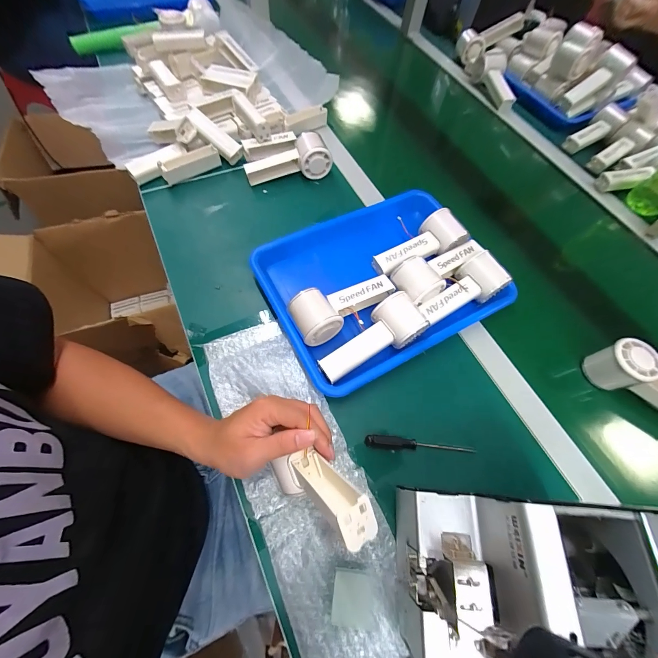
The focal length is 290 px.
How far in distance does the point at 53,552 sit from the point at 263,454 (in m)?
0.16

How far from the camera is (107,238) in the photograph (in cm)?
90.8

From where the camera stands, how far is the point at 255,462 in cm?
27.2

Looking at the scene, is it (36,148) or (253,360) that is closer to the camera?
(253,360)

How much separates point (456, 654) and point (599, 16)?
3.950 ft

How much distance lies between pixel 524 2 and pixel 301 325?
904mm

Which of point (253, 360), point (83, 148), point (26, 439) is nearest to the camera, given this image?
point (26, 439)

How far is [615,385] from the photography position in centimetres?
39.8

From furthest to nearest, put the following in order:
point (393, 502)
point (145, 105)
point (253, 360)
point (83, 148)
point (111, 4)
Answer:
point (83, 148), point (111, 4), point (145, 105), point (253, 360), point (393, 502)

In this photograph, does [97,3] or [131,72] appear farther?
[97,3]

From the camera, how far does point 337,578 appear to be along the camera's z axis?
28.6 cm

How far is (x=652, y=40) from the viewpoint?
65.1 centimetres

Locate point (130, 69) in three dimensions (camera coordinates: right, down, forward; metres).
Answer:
(-0.420, -0.551, 0.624)

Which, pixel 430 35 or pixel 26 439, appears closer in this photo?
pixel 26 439

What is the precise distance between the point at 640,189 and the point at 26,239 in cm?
143.0

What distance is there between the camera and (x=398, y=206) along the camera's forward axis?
0.51m

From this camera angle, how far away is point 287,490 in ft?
0.96

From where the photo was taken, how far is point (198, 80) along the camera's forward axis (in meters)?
0.59

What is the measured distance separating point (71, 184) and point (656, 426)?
148.2 centimetres

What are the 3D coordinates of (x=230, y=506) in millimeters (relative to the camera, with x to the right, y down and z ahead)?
(-152, 275, 455)

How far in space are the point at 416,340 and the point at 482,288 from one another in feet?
0.40

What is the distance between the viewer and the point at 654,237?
0.53m

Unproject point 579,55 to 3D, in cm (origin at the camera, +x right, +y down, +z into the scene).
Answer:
(50.7, -55.5, 59.6)
